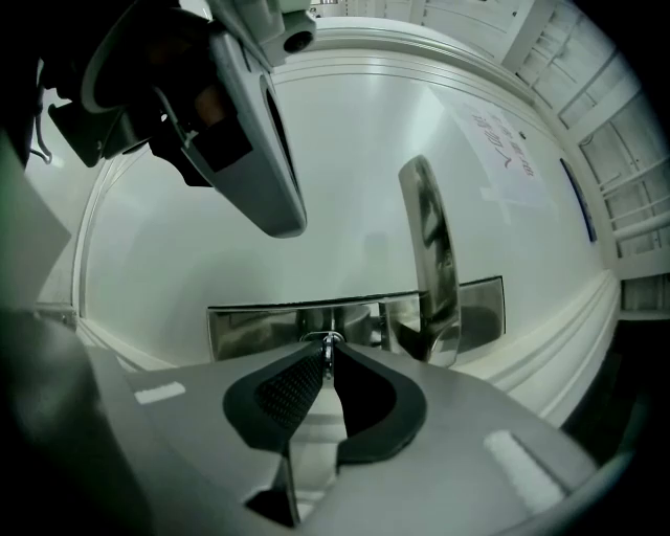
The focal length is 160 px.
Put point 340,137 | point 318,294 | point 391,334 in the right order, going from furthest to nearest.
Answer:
1. point 340,137
2. point 318,294
3. point 391,334

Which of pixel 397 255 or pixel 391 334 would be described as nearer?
pixel 391 334

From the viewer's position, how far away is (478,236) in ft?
0.45

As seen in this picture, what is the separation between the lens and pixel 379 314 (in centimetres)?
11.9

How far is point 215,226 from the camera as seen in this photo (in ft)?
0.52

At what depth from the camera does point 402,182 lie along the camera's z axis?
0.09m

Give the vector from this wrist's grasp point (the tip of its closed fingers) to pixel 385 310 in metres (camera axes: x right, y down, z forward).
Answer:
(0.049, -0.018, 0.012)

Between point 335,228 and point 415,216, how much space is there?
0.08 metres

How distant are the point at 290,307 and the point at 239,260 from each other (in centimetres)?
7.4

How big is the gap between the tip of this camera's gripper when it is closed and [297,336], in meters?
0.03

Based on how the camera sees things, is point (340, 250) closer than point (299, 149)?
Yes

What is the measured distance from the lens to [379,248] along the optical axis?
5.59 inches

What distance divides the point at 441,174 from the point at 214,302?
297 mm

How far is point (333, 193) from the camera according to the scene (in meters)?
0.15

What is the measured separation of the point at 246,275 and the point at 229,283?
0.02 m

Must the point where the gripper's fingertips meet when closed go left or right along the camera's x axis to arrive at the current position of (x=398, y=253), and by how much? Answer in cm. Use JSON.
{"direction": "right", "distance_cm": 6.8}

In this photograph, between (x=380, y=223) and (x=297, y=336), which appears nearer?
(x=297, y=336)

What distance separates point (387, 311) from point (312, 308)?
6.0 cm

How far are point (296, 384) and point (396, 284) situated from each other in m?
0.11

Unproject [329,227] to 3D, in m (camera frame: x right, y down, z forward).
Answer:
(-0.003, -0.036, 0.149)

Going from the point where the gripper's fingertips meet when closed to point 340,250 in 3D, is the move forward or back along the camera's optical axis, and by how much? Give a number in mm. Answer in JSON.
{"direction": "forward", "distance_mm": 38}

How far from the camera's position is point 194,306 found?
5.72 inches

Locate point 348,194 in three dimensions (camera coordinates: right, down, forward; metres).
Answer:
(0.016, -0.073, 0.153)

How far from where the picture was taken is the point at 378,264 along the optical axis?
0.459 feet

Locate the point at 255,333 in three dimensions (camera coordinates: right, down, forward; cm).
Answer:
(-7.0, 6.2, 13.0)

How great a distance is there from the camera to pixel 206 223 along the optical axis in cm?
15.9

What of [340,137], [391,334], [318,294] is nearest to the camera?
[391,334]
